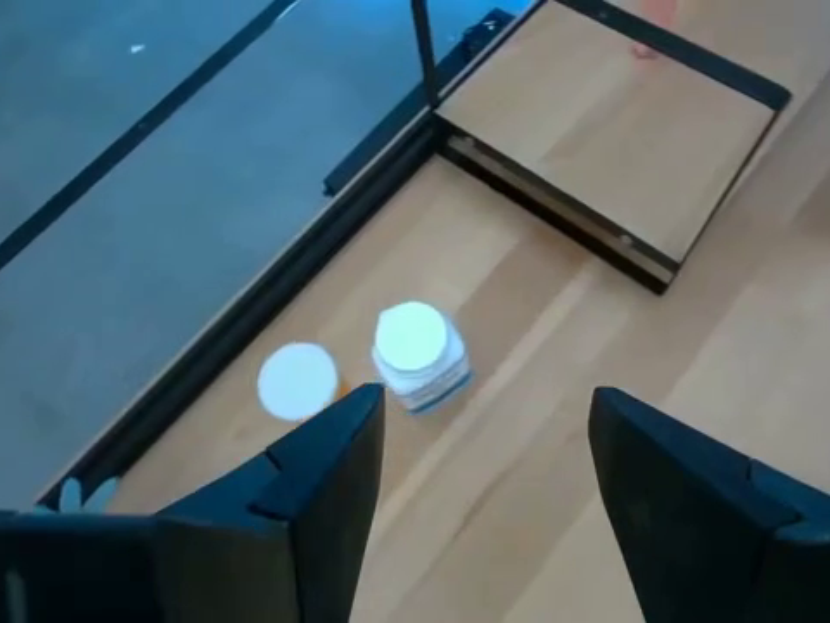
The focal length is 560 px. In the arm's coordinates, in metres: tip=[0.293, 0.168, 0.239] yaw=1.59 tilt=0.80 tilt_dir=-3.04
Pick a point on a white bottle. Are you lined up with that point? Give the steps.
White bottle: at (419, 352)
Spot straight below the gripper: (493, 528)
Error right in the picture ≈ -0.034 m
Error up in the picture ≈ 0.080 m
Picture right, in the arm's axes = (cos(yaw), sin(yaw)) = (cos(1.59), sin(1.59)) = (-0.019, 1.000)
Picture up, in the arm's axes = (-sin(yaw), cos(yaw)) = (-1.000, -0.019)
Move = error right · picture right + error up · picture up = -0.034 · (-0.019, 1.000) + 0.080 · (-1.000, -0.019) = (-0.079, -0.036) m
New position = tip + move = (0.293, 0.168) + (-0.079, -0.036) = (0.214, 0.132) m
Length of the move = √((-0.079)² + (-0.036)²) = 0.087 m
Lined up (within 0.02 m)? 0.087 ≥ 0.02, so no
